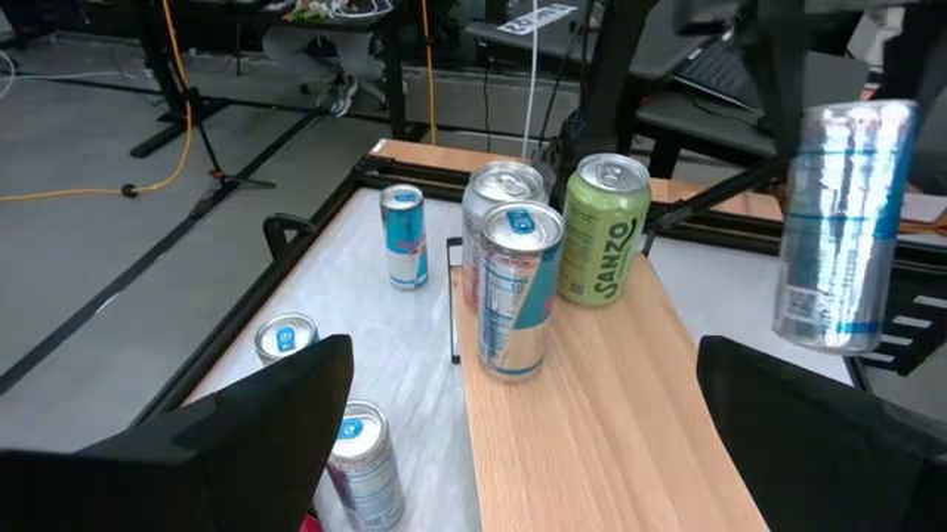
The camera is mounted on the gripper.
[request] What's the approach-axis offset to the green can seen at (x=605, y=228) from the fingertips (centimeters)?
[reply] 25.8 cm
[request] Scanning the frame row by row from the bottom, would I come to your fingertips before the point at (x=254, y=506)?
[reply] No
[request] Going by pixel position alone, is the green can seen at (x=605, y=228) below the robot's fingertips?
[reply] No
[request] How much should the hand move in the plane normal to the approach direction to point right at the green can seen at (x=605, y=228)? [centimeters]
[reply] Right by 8.7 cm and down by 3.9 cm
